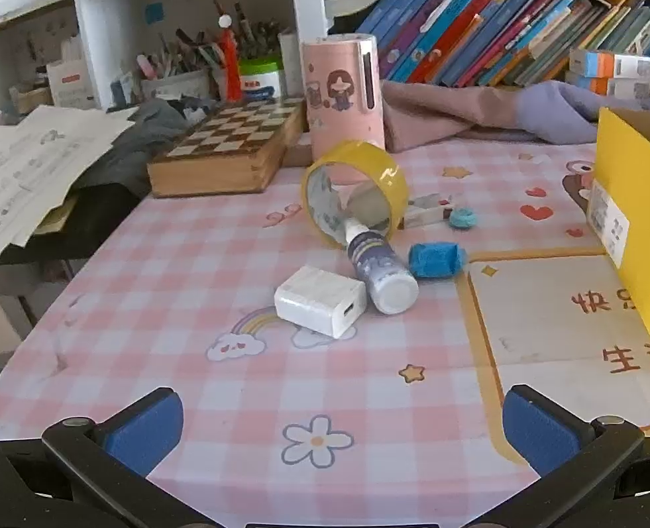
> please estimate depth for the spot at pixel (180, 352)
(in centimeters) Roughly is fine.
35
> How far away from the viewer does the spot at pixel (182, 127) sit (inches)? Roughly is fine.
27
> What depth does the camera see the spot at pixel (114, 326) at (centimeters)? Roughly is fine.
39
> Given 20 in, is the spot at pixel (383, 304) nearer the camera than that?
Yes
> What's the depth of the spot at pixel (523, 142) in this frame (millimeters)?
640
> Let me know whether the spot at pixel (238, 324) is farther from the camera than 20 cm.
Yes
